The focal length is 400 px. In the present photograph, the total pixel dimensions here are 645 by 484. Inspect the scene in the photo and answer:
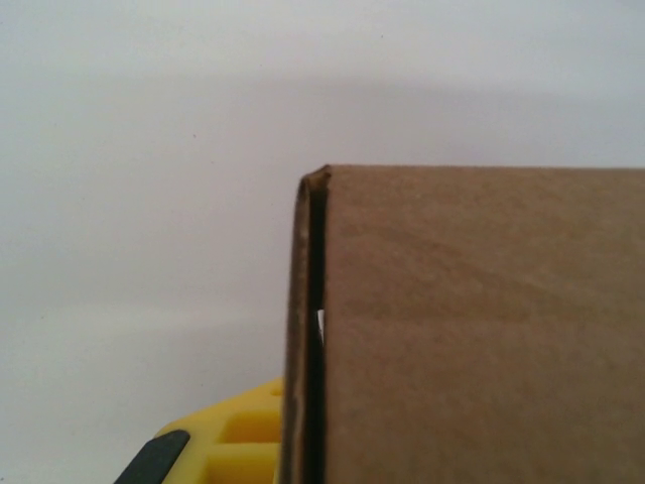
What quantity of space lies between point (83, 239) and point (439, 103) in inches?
11.47

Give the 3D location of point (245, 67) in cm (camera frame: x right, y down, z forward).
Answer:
(-5.8, -13.7, 30.8)

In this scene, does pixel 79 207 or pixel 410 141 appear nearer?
pixel 79 207

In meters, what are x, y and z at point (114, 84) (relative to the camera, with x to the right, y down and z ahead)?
(-0.145, -0.112, 0.277)

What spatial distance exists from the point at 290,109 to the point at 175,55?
9.6 centimetres

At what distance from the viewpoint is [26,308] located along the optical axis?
0.216m

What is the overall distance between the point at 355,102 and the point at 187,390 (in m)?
0.242

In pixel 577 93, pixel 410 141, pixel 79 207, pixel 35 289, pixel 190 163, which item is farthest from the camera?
pixel 577 93

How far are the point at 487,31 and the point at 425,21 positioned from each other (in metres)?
0.067

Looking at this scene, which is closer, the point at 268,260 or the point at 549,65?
the point at 268,260

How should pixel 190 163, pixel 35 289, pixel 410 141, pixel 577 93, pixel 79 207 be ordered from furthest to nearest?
pixel 577 93 → pixel 410 141 → pixel 190 163 → pixel 79 207 → pixel 35 289

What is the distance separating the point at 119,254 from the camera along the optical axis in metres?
0.237

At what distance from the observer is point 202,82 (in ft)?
0.963

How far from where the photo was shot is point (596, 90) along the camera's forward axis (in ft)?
1.285

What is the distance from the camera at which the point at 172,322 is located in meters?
0.230

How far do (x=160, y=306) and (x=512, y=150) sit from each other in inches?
11.94

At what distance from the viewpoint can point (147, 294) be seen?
23.3 cm

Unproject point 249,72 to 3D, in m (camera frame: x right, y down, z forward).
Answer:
(-0.054, -0.132, 0.307)

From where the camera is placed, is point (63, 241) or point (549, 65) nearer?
point (63, 241)

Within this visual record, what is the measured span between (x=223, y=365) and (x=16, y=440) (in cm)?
10.4

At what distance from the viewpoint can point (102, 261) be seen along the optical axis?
9.20 inches

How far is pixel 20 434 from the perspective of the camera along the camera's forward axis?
196 mm

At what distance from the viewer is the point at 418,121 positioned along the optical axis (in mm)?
326
